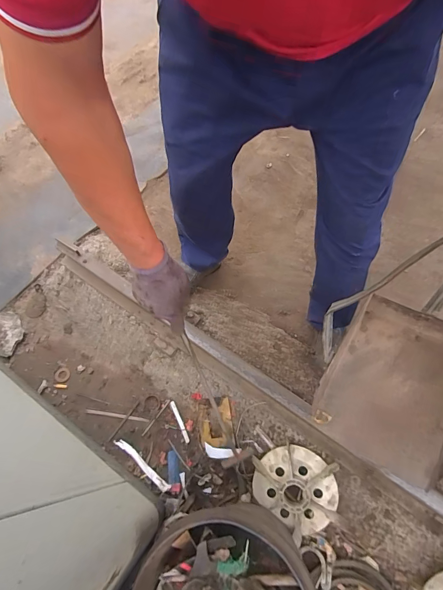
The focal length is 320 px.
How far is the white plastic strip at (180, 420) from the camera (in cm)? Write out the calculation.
Edges: (171, 400), (189, 443)
True span ~ 13.4 cm
Span in the image = sqrt((189 - 171)**2 + (443 - 400)**2) = 47 px
Distance = focal length * true span / span in the image = 320 * 13.4 / 47 = 91.2 cm
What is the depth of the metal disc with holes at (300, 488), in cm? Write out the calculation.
Edges: (298, 445), (298, 546)
True span ~ 25.3 cm
Span in the image = 546 - 445 = 101 px
Distance = focal length * true span / span in the image = 320 * 25.3 / 101 = 80.2 cm
